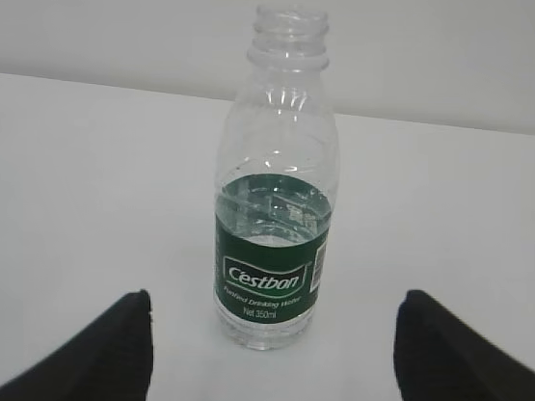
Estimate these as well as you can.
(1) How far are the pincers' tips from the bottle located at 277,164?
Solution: about 97 mm
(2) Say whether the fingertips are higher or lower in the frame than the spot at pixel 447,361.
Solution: higher
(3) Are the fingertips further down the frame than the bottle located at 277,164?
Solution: yes
